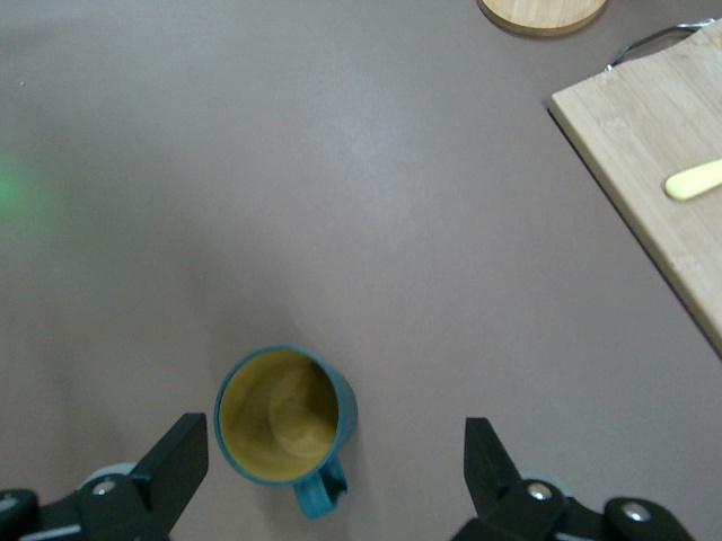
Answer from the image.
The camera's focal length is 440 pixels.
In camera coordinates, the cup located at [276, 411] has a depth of 35 cm.
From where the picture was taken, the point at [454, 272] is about 38 cm away.
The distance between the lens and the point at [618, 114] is 39 cm.
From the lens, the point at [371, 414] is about 35 cm away.
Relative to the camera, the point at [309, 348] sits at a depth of 37 cm.
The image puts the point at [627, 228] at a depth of 37 cm.
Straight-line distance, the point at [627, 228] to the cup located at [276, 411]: 33 cm.
